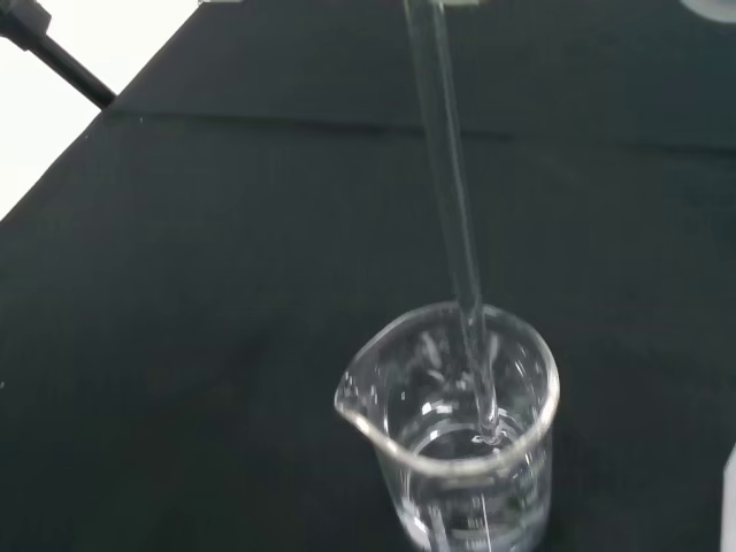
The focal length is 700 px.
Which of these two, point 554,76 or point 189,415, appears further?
point 554,76

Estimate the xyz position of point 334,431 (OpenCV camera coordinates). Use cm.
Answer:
(-1.8, 7.4, 33.6)

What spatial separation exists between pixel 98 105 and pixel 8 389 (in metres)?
0.278

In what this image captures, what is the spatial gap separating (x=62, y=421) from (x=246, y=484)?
0.374 ft

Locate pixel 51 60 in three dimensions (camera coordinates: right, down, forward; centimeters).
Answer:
(-25.0, -16.9, 55.3)

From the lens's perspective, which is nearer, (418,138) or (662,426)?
(662,426)

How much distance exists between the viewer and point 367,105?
20.11 inches

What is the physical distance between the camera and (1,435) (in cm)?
37.0

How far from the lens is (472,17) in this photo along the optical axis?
564 mm

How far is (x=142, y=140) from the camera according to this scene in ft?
1.740

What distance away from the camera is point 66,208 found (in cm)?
49.1

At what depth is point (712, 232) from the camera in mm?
376

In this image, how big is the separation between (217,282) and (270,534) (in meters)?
0.161

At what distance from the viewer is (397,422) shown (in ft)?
0.897

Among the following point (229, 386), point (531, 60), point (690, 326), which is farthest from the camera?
point (531, 60)

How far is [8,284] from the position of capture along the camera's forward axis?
1.474ft

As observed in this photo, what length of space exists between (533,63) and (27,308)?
1.232 ft

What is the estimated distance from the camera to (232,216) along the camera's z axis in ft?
1.489

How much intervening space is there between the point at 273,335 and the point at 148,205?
158 millimetres

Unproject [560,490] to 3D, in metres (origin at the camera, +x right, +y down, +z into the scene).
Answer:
(0.080, 0.090, 0.298)

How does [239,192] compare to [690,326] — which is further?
[239,192]

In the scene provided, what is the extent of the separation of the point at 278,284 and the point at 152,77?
0.924 ft

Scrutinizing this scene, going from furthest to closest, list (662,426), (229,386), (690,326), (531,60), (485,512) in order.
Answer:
(531,60)
(229,386)
(690,326)
(662,426)
(485,512)
